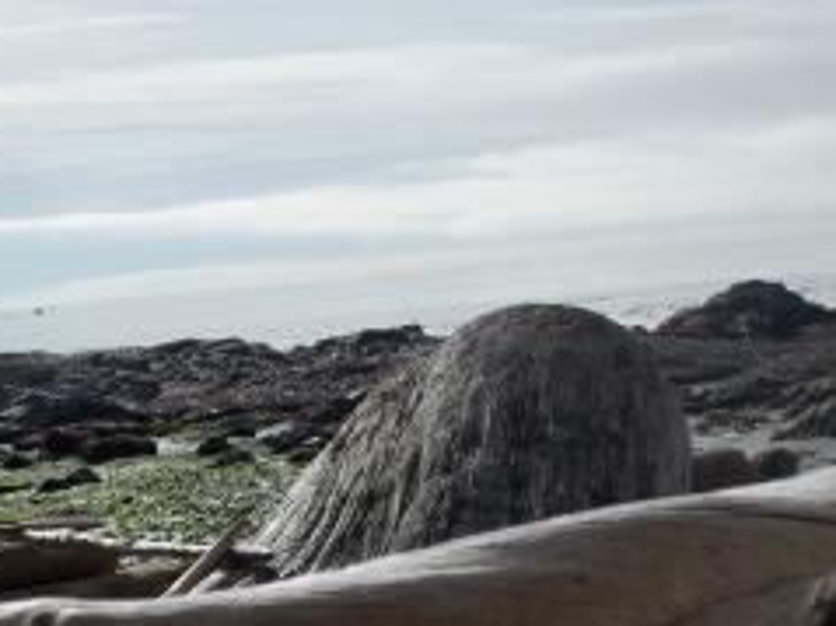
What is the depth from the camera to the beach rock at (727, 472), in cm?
936.7
